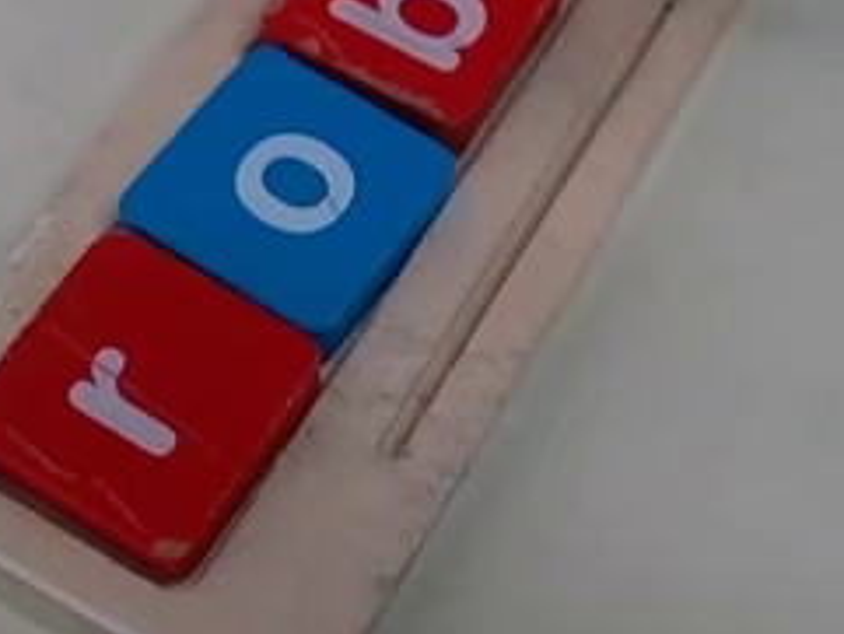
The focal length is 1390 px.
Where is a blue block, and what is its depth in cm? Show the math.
Pixel: (292, 190)
Edge pixels: (186, 123), (403, 258)
Size in the image = sqrt((403 - 186)**2 + (258 - 123)**2) = 256 px
Physical size ~ 3.1 cm
Depth = focal length * physical size / size in the image = 1390 * 3.1 / 256 = 16.8 cm
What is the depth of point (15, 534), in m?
0.15
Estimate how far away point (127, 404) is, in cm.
15.1
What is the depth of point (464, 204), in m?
0.17
